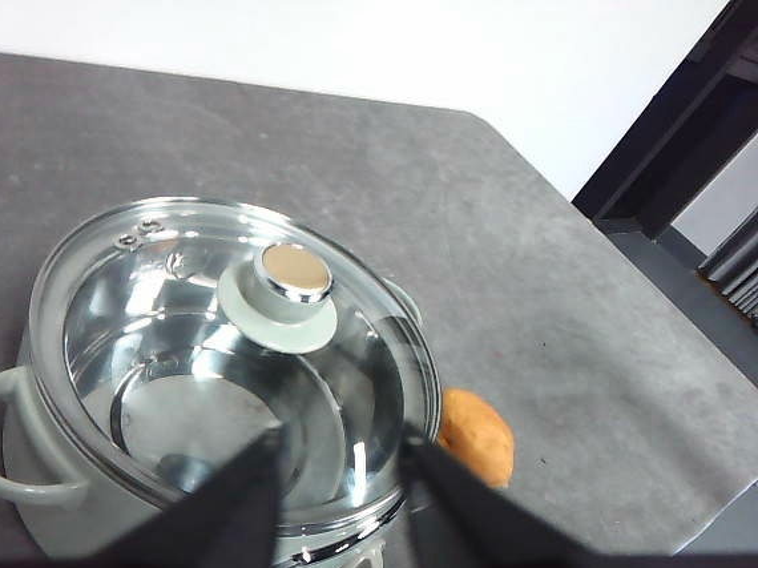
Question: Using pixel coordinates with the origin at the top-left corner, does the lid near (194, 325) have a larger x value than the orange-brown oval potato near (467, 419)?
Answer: No.

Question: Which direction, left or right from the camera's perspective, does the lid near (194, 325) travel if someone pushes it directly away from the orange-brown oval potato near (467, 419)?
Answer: Left.

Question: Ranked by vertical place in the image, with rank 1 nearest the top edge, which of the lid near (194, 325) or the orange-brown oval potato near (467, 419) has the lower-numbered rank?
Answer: The lid.

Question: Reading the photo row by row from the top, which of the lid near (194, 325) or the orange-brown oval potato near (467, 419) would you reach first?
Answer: The lid.

